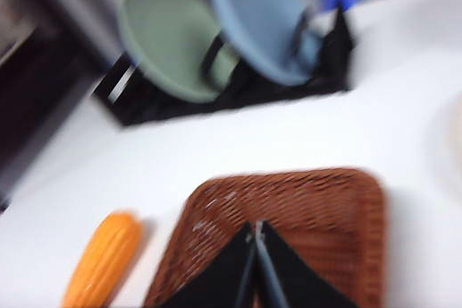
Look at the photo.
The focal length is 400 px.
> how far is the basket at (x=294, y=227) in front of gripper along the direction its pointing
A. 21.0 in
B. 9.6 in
B. 9.6 in
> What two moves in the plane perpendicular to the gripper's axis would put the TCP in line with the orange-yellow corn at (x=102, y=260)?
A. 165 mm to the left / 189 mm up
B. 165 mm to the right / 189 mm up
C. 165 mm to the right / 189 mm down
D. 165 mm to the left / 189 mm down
D. 165 mm to the left / 189 mm down
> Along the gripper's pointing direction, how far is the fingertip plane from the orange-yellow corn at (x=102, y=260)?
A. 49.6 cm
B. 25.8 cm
B. 25.8 cm
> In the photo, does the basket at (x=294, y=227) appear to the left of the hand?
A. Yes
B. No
B. No
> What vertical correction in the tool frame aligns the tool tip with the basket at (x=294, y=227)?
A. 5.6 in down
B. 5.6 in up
A. 5.6 in down
